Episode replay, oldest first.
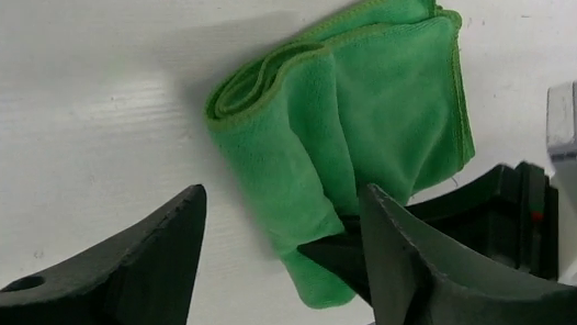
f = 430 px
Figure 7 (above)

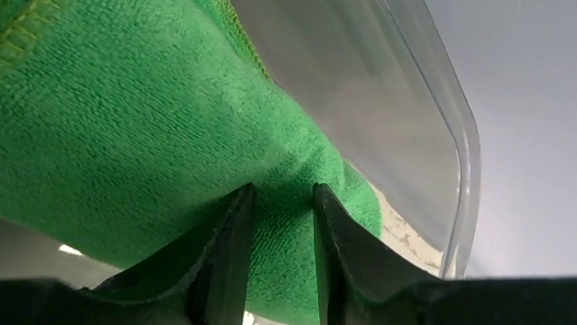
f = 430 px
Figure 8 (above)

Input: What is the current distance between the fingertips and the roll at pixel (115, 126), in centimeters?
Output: 6.7cm
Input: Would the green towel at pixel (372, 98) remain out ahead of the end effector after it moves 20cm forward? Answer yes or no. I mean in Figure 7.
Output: no
